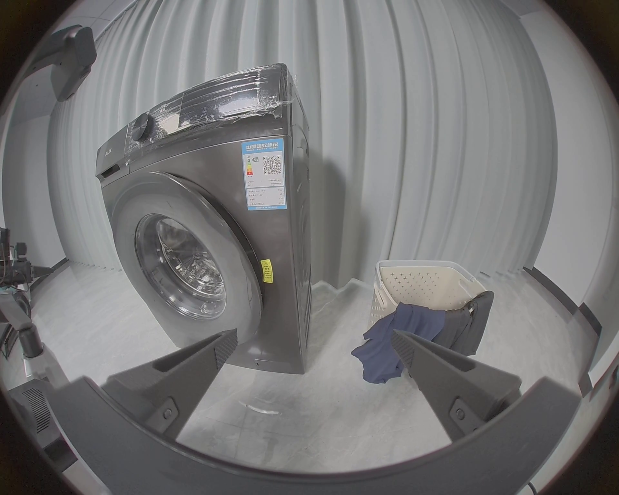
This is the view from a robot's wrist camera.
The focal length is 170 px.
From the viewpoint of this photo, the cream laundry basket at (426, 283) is 61.0 centimeters away.
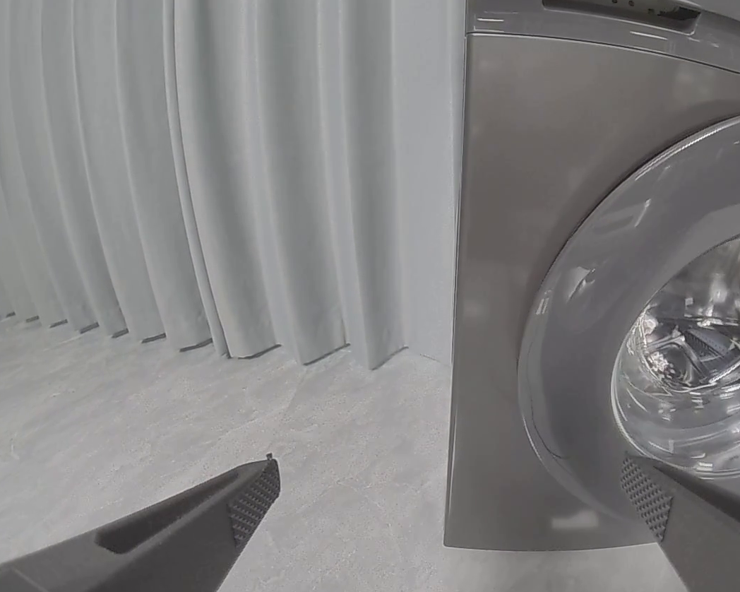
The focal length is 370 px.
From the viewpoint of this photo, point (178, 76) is 71.5 centimeters away.
